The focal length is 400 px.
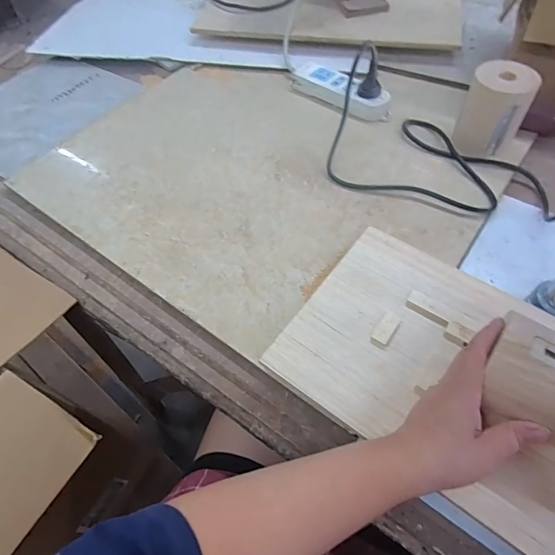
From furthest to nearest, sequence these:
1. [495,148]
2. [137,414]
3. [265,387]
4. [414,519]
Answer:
[137,414] → [495,148] → [265,387] → [414,519]

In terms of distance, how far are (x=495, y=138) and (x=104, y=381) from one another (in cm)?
106.7

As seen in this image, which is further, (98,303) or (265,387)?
(98,303)

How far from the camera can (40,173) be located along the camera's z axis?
590mm

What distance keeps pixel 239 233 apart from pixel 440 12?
0.602 metres

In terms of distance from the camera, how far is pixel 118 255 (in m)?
0.495

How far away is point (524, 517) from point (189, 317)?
13.64 inches

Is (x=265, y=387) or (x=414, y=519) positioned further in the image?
(x=265, y=387)

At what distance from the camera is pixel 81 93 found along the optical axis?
73.2 centimetres

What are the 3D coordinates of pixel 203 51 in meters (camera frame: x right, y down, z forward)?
(-0.139, -0.425, 0.741)

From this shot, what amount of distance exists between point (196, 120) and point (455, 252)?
0.448 m

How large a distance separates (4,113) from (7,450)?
58.2 centimetres

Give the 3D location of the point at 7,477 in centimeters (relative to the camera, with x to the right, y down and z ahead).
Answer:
(-28.1, 20.8, 41.2)

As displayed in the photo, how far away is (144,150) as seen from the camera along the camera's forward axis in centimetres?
60.1

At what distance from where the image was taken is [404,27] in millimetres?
731

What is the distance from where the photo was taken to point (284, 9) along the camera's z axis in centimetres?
71.9

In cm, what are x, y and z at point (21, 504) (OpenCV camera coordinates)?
(-26.5, 23.5, 41.1)

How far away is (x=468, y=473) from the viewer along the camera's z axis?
273 millimetres

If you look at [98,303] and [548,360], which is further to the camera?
[98,303]

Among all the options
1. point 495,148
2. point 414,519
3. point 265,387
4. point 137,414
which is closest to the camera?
point 414,519

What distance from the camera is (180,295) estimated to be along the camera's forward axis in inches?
17.99

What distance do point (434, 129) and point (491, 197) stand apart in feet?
0.489

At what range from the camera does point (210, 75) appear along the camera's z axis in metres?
0.720
